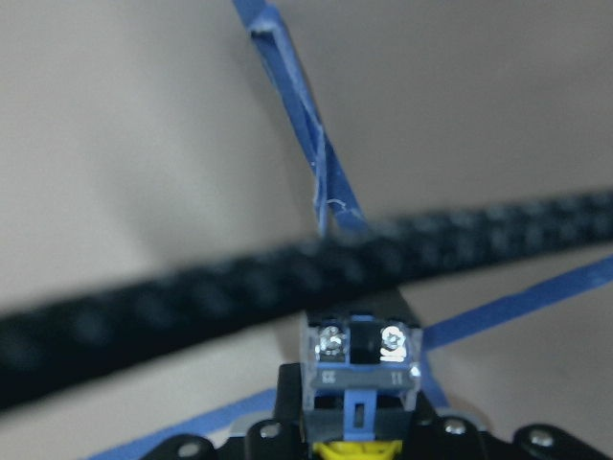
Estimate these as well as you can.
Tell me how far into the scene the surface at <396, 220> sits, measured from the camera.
16.1 cm
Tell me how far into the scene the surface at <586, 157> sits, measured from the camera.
15.2 cm
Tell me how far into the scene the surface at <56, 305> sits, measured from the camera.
12.3 cm
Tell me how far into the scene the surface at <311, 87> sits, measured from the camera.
15.2 cm
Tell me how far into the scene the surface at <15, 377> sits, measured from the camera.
10.8 cm
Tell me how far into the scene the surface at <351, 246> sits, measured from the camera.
15.4 cm
